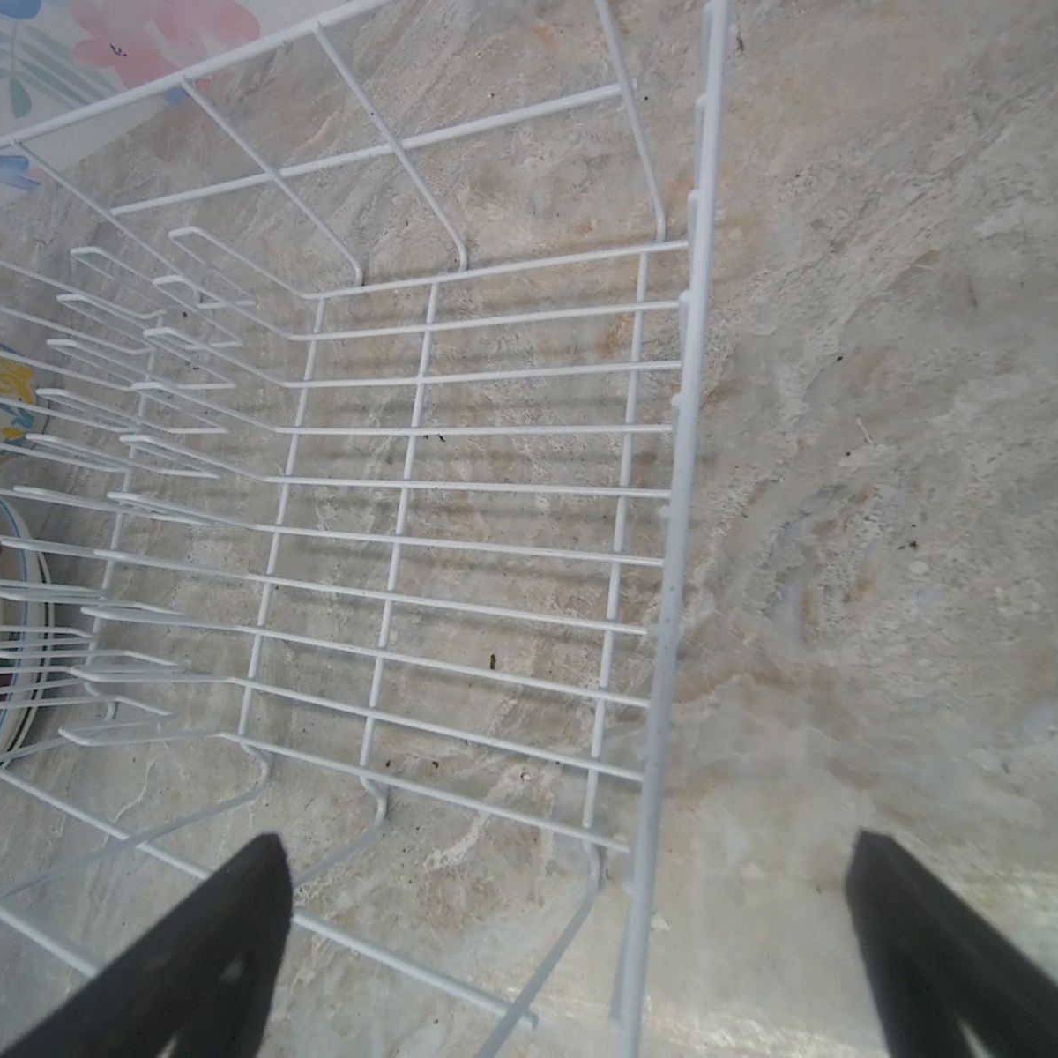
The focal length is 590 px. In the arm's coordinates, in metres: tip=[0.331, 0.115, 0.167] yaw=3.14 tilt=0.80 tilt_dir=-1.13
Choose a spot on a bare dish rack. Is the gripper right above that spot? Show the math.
Bare dish rack: pixel (236, 409)
Spot straight below the gripper: (721, 755)
Error right in the picture: about -0.297 m
Error up in the picture: about 0.190 m
Picture right, in the arm's axes = (cos(yaw), sin(yaw)) = (cos(3.14), sin(3.14)) = (-1.000, 0.002)
Picture up, in the arm's axes = (-sin(yaw), cos(yaw)) = (-0.002, -1.000)
Move = error right * picture right + error up * picture up = -0.297 * (-1.000, 0.002) + 0.190 * (-0.002, -1.000) = (0.297, -0.191) m
New position = tip + move = (0.331, 0.115) + (0.297, -0.191) = (0.628, -0.076) m
Length of the move = sqrt(0.297^2 + (-0.191)^2) = 0.353 m
Lined up (within 0.02 m)? 0.353 >= 0.02, so no
